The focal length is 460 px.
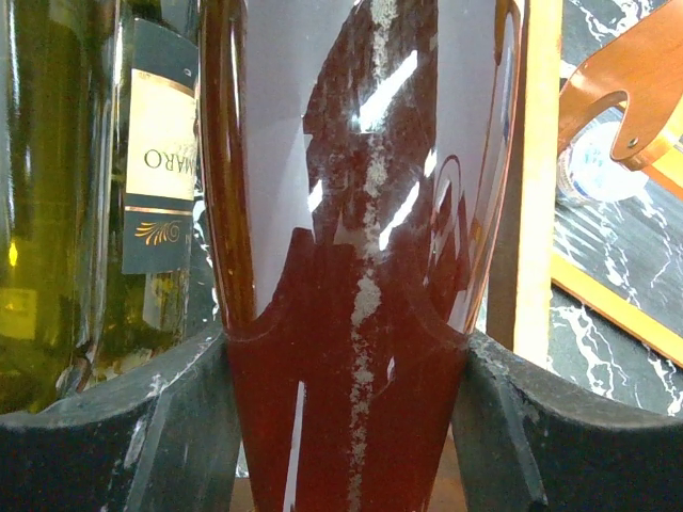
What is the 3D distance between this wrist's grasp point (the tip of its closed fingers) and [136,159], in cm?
11.0

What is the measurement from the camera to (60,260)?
0.102 metres

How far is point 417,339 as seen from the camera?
10.0cm

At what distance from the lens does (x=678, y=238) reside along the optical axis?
0.421 m

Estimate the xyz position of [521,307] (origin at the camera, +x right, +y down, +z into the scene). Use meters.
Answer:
(0.056, 0.016, 0.141)

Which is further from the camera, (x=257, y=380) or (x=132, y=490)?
(x=257, y=380)

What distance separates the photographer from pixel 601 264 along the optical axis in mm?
411

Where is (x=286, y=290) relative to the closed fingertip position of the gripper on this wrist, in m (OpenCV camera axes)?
(-0.012, -0.013, -0.063)

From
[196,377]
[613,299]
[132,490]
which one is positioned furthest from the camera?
[613,299]

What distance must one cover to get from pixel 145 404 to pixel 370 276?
4.6 centimetres

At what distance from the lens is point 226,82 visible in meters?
0.085

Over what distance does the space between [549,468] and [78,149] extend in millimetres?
112

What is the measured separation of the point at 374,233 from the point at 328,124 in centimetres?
2.3

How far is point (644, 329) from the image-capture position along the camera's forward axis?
0.390 m

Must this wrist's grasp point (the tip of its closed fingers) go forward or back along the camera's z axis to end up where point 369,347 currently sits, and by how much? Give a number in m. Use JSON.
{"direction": "back", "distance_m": 0.052}

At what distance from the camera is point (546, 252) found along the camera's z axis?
0.468ft

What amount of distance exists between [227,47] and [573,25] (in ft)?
1.461

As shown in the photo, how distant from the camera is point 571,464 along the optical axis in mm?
60

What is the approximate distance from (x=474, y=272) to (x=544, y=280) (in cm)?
5.1

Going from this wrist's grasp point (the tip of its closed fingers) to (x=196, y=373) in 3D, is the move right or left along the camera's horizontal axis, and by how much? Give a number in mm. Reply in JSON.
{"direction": "left", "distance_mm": 31}

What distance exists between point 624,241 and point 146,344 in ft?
1.335

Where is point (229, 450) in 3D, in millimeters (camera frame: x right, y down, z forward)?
(-28, 50, 118)

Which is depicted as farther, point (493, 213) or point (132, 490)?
point (493, 213)

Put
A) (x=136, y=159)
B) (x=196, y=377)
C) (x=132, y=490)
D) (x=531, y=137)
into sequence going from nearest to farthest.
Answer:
(x=132, y=490)
(x=196, y=377)
(x=531, y=137)
(x=136, y=159)

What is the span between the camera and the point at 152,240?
0.197 metres

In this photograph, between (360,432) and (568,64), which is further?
(568,64)

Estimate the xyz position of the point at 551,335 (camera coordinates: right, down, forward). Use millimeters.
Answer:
(188, 71, 405)
